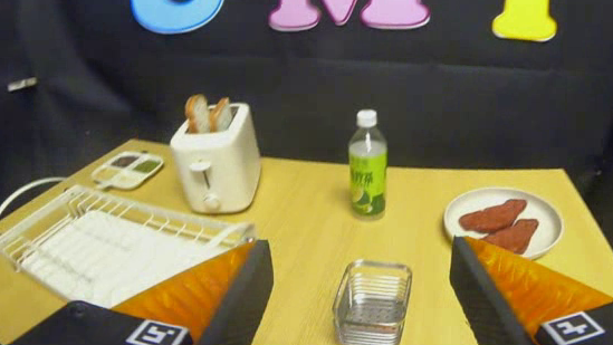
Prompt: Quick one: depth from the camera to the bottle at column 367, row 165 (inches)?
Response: 21.6 in

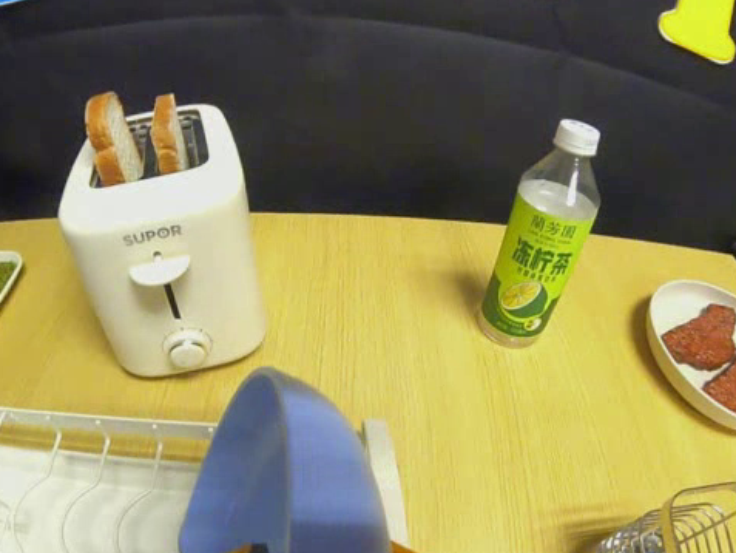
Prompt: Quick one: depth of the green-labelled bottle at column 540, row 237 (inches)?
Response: 13.5 in

